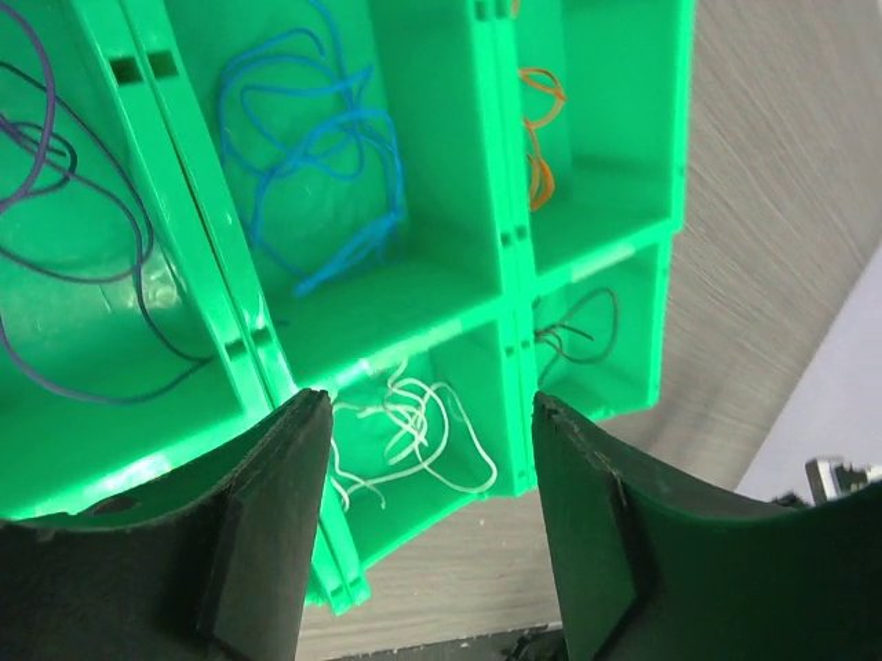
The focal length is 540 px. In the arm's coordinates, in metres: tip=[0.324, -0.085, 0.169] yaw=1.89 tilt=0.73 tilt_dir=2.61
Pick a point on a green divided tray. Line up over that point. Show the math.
Green divided tray: at (72, 453)
Where the gripper would land: (258, 265)
Offset right in the picture ~ -0.090 m
Offset up in the picture ~ -0.039 m
Picture right, in the arm's axes = (cos(yaw), sin(yaw)) = (cos(1.89), sin(1.89)) = (-0.314, 0.949)
Picture up, in the arm's axes = (-sin(yaw), cos(yaw)) = (-0.949, -0.314)
Move = offset right * picture right + offset up * picture up = -0.090 * (-0.314, 0.949) + (-0.039) * (-0.949, -0.314) = (0.065, -0.073) m
Target = tip + move = (0.324, -0.085) + (0.065, -0.073) = (0.389, -0.158) m
Length of the move = sqrt(0.065**2 + (-0.073)**2) = 0.098 m
Lined up before moving (within 0.02 m)? 0.098 >= 0.02, so no
